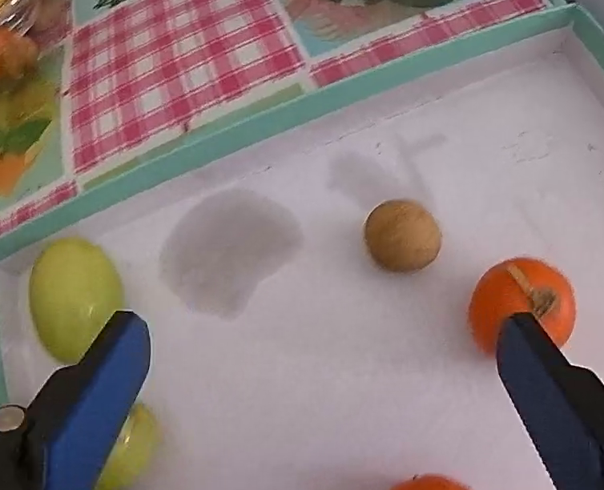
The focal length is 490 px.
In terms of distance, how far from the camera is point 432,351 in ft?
0.549

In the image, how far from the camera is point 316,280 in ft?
0.602

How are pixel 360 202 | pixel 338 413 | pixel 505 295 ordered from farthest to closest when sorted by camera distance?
pixel 360 202 > pixel 338 413 > pixel 505 295

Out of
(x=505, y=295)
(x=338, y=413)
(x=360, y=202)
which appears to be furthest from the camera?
(x=360, y=202)

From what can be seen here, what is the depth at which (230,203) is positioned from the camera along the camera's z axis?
0.657 feet

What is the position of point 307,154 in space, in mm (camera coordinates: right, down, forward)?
(2, -37, 200)

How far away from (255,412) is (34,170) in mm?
167

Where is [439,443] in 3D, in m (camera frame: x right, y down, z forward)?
(0.047, 0.070, 0.157)

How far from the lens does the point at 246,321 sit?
7.24 inches

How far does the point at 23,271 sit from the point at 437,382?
188 mm

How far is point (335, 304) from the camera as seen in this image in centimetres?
17.9

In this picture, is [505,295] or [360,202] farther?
[360,202]

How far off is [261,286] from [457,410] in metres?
0.085

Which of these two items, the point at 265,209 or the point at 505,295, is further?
the point at 265,209

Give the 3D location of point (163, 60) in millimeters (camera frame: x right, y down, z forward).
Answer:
(-72, -94, 234)

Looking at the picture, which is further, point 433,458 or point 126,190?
point 126,190

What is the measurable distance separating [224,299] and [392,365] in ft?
0.222

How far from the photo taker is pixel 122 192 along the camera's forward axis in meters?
0.190

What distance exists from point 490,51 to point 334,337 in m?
0.129

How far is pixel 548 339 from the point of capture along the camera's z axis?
9.4cm

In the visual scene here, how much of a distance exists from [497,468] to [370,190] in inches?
4.55

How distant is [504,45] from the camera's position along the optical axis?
0.177m

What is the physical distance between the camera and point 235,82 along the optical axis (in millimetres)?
217
